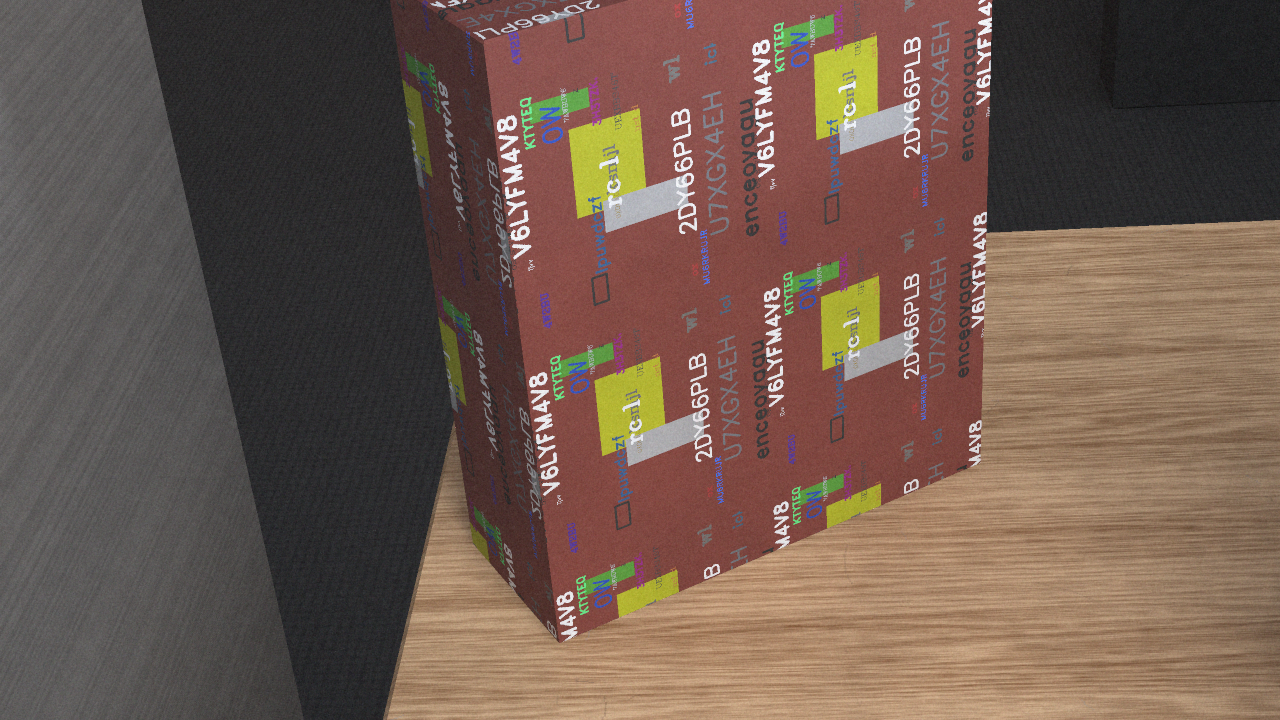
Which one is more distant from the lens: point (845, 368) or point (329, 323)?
point (329, 323)

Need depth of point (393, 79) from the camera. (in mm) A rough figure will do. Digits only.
2796

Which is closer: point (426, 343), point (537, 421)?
point (537, 421)

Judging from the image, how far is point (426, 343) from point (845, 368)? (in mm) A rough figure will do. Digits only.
1543

